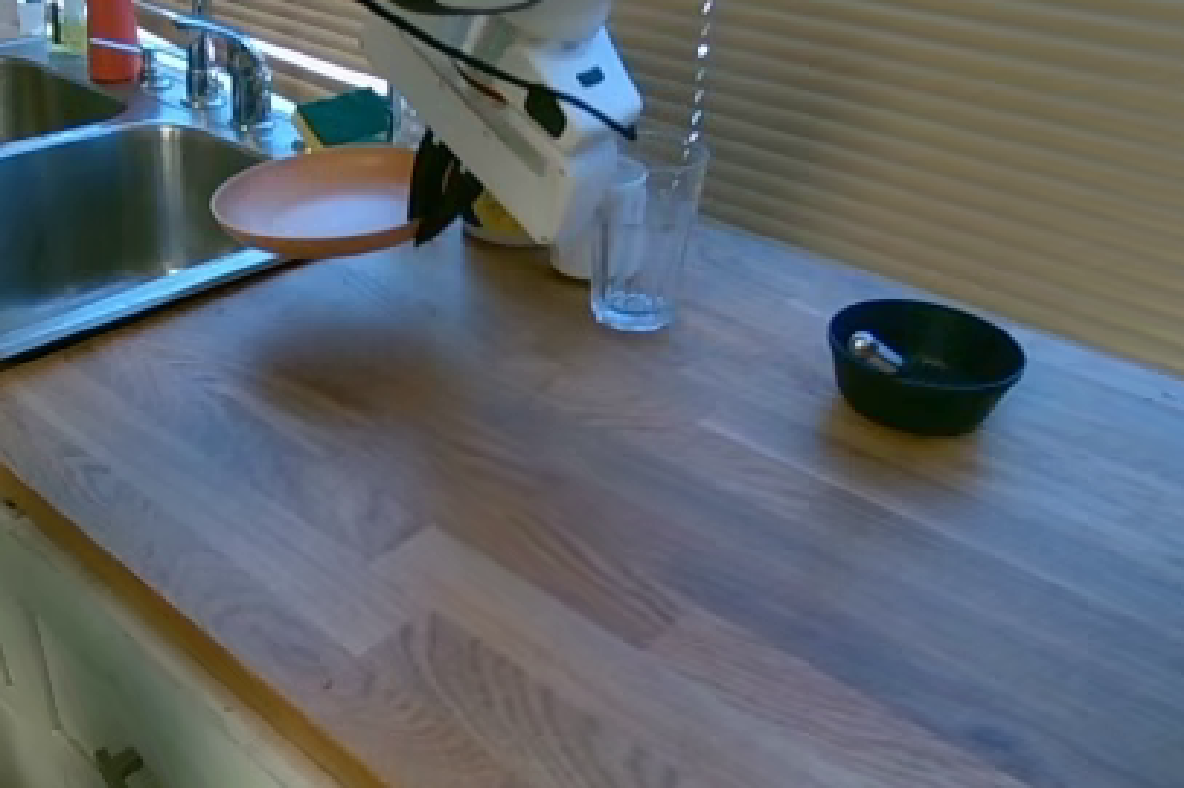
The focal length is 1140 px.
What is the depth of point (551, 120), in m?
0.653
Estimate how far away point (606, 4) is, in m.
0.639
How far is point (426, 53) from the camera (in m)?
0.726
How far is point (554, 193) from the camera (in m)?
0.692
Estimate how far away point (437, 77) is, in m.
0.724
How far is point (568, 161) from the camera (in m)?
0.666
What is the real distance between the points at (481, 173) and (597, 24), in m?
0.125
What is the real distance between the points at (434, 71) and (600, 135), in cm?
13.0
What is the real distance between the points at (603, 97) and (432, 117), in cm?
12.9
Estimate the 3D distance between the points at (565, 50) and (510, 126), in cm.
6.7
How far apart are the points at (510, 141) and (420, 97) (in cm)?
7.7
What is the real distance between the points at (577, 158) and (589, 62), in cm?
5.5
